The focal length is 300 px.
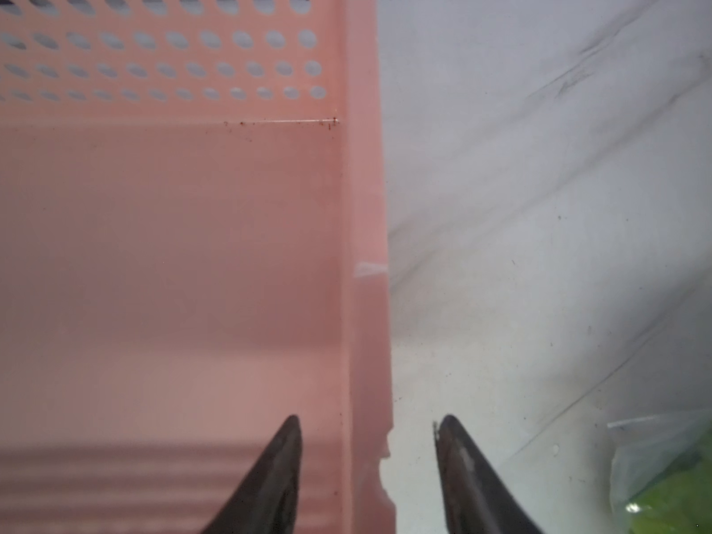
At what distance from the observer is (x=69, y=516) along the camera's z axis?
159 mm

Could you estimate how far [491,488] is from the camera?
0.212 feet

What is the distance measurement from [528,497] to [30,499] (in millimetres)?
251

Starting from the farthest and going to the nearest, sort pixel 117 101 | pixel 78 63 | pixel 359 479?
pixel 117 101, pixel 78 63, pixel 359 479

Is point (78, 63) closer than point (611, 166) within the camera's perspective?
Yes

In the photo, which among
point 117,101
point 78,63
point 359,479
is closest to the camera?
point 359,479

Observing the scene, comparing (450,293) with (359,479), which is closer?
(359,479)

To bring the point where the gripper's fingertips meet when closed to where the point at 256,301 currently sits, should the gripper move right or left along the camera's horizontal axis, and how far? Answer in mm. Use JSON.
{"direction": "left", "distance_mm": 62}

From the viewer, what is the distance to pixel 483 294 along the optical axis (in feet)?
0.552

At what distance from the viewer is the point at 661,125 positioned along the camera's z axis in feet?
0.595

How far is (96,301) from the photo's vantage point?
177 mm

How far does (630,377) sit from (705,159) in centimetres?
14.3

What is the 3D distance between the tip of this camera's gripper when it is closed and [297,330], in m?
0.085

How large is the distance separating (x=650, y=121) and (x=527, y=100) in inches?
3.21

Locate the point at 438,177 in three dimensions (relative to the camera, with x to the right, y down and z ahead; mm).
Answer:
(52, -52, 181)

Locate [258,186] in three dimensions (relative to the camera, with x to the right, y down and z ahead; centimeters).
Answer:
(-5.8, -4.5, 18.4)

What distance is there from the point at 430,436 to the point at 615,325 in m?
0.121

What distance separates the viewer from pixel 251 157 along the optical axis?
187 mm

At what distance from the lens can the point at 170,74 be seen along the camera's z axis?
15.7 centimetres

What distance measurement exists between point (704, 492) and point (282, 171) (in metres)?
0.245

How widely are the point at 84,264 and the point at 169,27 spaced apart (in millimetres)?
129

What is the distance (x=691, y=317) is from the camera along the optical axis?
160mm

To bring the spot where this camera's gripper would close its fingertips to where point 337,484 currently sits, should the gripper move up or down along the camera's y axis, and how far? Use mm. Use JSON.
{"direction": "down", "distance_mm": 55}

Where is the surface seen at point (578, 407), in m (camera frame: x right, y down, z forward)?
(0.122, 0.072, 0.156)

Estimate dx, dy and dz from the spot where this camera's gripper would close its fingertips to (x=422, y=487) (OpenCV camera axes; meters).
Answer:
(0.028, 0.057, 0.058)

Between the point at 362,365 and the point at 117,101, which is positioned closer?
the point at 362,365

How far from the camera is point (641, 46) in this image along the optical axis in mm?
192
